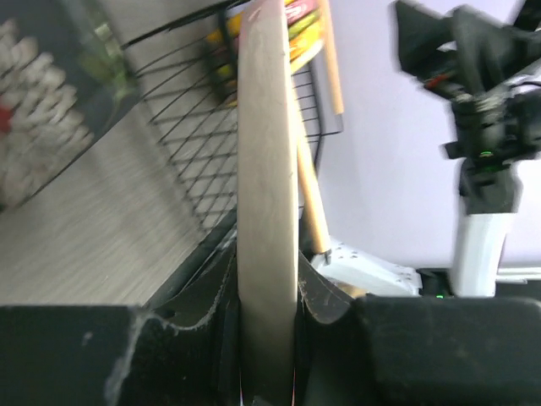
Question: What's the front-to-back distance from the spot at <47, 249> to the spot at <402, 183>, relative to the camera, in cm?
Answer: 53.9 cm

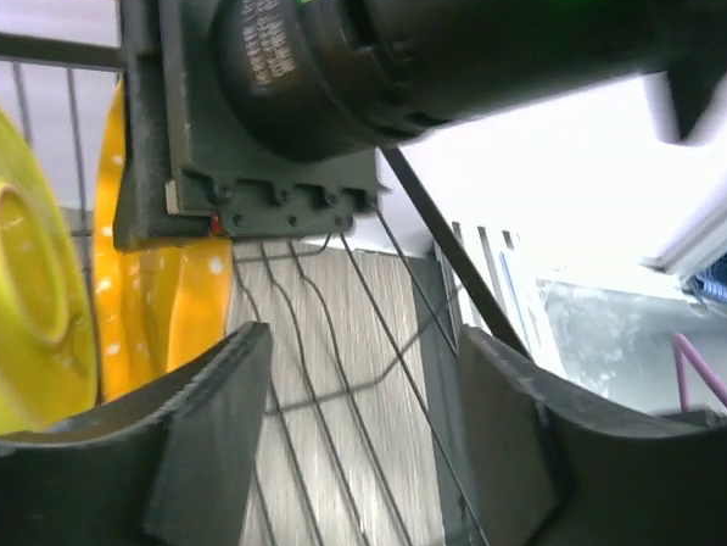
Question: What's the front-to-back distance from the spot at <301, 201> to the spot at <603, 326>, relative to the camera, in cm?
Answer: 30.5 cm

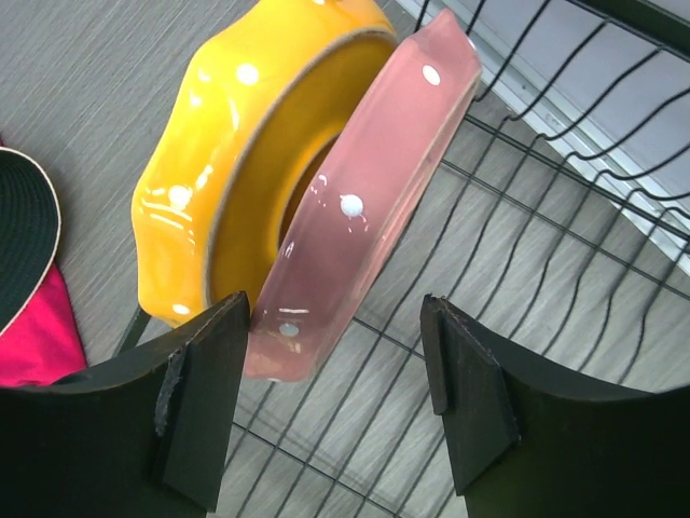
Question: What's the front-to-back distance from the spot at <160, 210> to the spot at <8, 299>, relative to the camera, in cm?
Answer: 19.3 cm

